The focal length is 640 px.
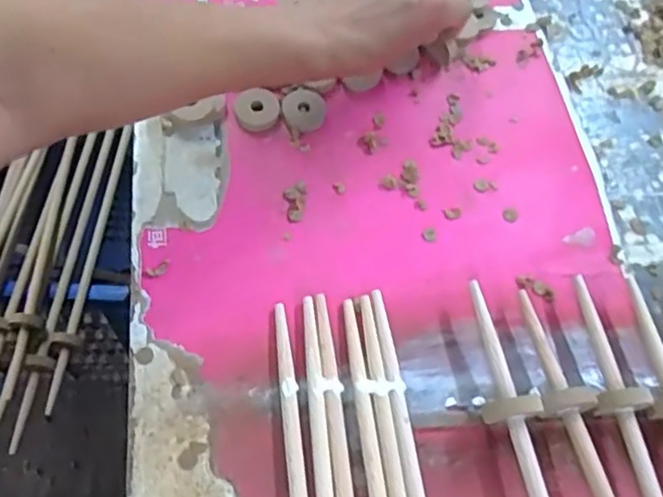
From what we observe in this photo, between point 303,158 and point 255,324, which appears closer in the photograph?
point 255,324

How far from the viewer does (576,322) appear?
45.6 centimetres

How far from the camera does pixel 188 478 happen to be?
1.246 feet

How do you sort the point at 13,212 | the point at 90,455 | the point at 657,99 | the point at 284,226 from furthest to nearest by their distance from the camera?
the point at 90,455
the point at 13,212
the point at 657,99
the point at 284,226

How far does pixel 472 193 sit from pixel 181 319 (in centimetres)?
23.4

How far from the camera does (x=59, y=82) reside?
29.7 cm

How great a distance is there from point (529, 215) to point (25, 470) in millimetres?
844

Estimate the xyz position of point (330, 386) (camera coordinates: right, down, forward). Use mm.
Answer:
(-1, 85, 404)

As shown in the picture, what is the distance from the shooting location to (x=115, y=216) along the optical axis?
0.680 m

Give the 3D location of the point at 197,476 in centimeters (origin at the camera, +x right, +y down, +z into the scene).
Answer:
(-8.0, 13.4, 38.1)

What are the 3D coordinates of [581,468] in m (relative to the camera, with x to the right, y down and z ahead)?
(0.153, 0.135, 0.418)

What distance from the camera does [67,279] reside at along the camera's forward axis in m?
0.660

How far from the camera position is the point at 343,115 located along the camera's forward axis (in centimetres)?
50.2

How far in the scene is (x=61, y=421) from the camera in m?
0.991

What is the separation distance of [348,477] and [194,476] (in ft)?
0.299

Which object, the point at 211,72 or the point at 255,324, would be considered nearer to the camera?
the point at 211,72

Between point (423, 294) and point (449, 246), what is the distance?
43mm

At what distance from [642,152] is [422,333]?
247 millimetres

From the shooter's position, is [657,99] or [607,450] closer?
[607,450]

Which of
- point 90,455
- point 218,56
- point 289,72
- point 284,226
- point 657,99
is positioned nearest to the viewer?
point 218,56

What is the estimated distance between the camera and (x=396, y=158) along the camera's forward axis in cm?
49.0

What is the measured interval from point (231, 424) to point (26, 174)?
43.2 cm

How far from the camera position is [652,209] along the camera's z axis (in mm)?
509
